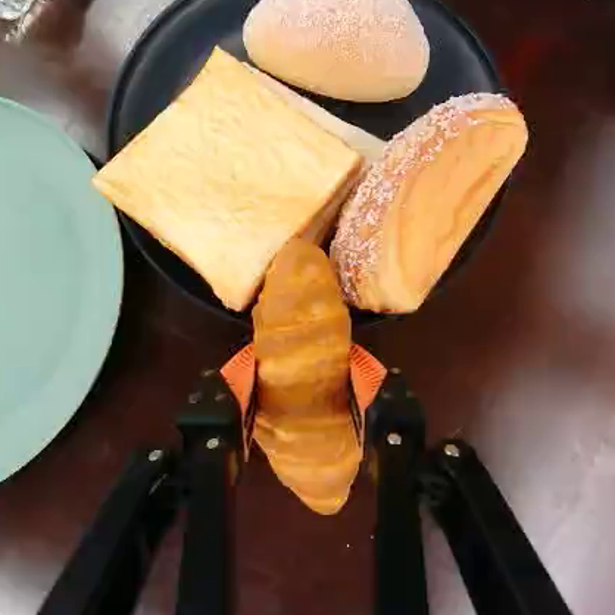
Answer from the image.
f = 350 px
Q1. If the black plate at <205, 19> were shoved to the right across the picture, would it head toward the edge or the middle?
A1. The middle

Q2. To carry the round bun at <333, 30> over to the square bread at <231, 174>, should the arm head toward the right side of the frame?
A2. No

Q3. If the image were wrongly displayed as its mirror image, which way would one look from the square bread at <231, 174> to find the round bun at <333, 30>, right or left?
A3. Left

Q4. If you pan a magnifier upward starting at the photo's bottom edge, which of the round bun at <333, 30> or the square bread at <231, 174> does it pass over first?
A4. The square bread

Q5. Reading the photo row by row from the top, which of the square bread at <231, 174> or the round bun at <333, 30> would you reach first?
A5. The round bun

